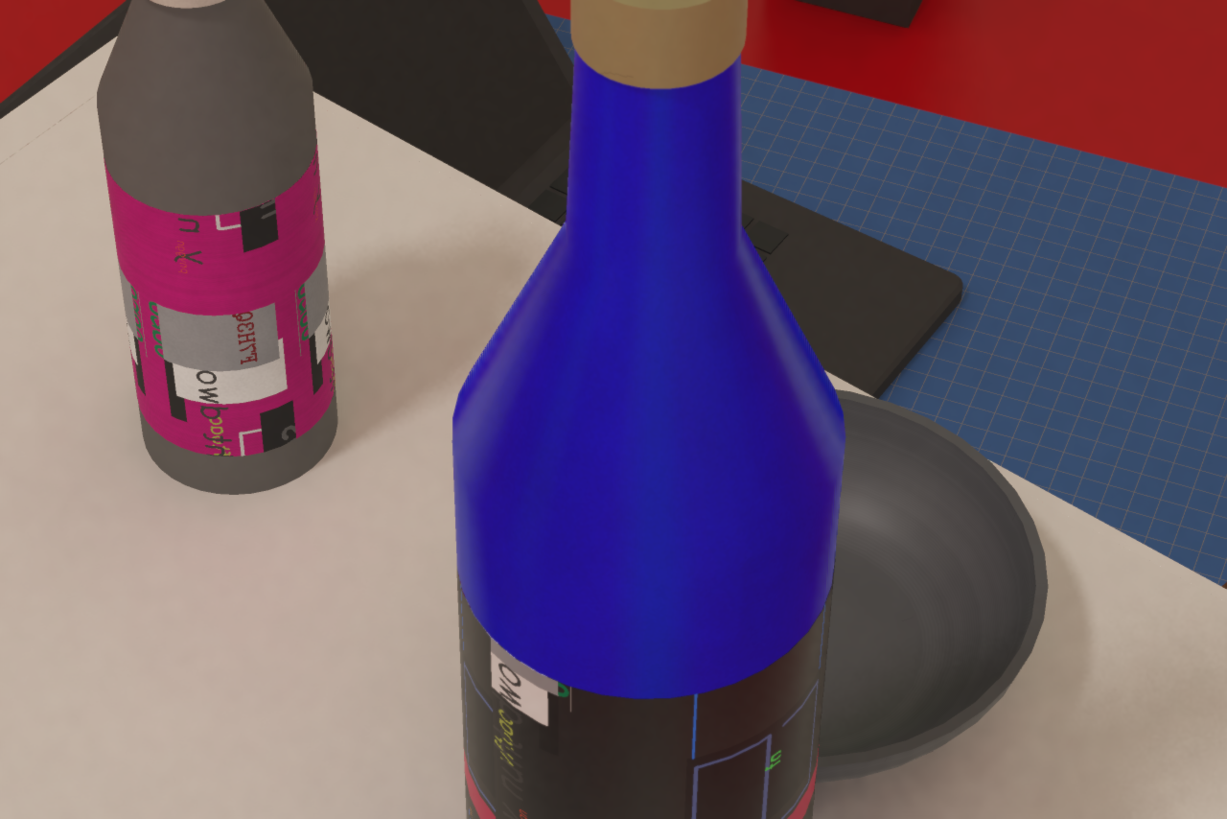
**Question:** What's the difference between how far the spot at column 1130, row 419 is and how far the spot at column 983, row 485 is from the camera?
(A) 94 centimeters (B) 40 centimeters (C) 143 centimeters (D) 61 centimeters
**Answer:** (D)

**Question:** I'd like to know which is nearer the camera: the spot at column 1206, row 806 or the spot at column 499, row 161.
(A) the spot at column 1206, row 806 (B) the spot at column 499, row 161
**Answer:** (A)

**Question:** Does the spot at column 456, row 147 appear closer to the camera than the spot at column 23, row 386 in this picture?
(A) Yes (B) No
**Answer:** (B)

**Question:** Camera distance of the spot at column 540, row 34?
(A) 154 centimeters (B) 86 centimeters
**Answer:** (A)

**Question:** If you measured straight from the spot at column 1206, row 806 to the spot at column 1130, row 419 with a ruler, what would you get?
(A) 66 centimeters (B) 11 centimeters (C) 20 centimeters (D) 36 centimeters
**Answer:** (A)

